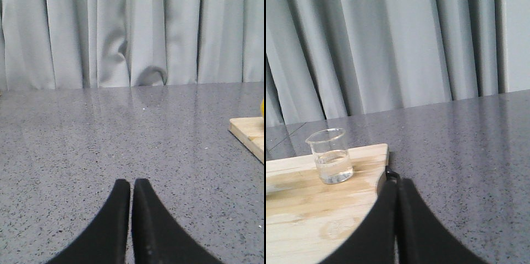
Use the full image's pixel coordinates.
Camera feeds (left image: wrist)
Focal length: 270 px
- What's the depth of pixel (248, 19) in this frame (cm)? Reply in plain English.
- The z-distance from the camera to pixel (248, 19) is 68.3 cm.
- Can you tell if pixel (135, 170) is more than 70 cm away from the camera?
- no
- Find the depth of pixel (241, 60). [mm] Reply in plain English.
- From the viewpoint of this photo, pixel (241, 60) is 717 mm away.
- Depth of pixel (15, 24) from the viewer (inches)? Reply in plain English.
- In this image, the depth of pixel (15, 24) is roughly 25.8 in.
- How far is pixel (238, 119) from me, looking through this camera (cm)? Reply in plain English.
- Pixel (238, 119) lies at roughly 41.5 cm from the camera.
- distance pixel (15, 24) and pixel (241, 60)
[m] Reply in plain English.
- Taking depth into account, pixel (15, 24) and pixel (241, 60) are 0.583 m apart.
